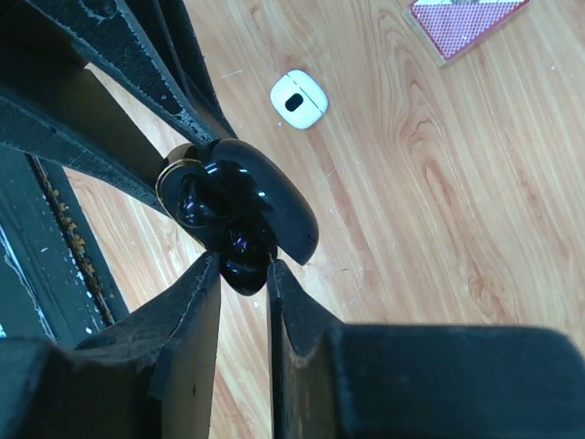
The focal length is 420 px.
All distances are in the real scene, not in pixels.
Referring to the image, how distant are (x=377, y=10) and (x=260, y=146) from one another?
17.6 centimetres

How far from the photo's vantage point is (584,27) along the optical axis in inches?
16.30

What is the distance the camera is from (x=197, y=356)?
103mm

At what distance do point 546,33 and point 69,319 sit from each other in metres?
0.583

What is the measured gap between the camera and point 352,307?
45.6 cm

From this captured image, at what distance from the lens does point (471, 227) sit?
1.452 feet

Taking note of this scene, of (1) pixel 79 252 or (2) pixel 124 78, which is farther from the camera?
(1) pixel 79 252

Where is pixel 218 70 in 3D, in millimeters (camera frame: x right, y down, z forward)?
(-77, -154, 423)

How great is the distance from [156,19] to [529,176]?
16.41 inches

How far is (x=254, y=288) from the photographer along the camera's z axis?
0.146m

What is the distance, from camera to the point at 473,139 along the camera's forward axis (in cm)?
43.0

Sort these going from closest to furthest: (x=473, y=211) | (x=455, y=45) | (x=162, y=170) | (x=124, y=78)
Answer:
(x=124, y=78) < (x=162, y=170) < (x=455, y=45) < (x=473, y=211)

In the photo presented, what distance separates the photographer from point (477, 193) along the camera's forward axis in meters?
0.437

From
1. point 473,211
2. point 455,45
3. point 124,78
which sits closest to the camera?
point 124,78

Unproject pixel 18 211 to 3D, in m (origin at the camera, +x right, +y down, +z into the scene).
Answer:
(-0.308, -0.009, 0.445)

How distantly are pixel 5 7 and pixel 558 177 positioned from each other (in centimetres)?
47.4

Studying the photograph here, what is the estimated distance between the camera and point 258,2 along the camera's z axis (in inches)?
16.28

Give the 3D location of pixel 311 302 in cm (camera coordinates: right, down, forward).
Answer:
(0.4, 1.9, 9.9)

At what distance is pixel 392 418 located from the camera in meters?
0.030

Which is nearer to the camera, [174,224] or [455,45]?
[455,45]

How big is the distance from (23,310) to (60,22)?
1.531 feet

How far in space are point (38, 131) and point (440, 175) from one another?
1.281 ft
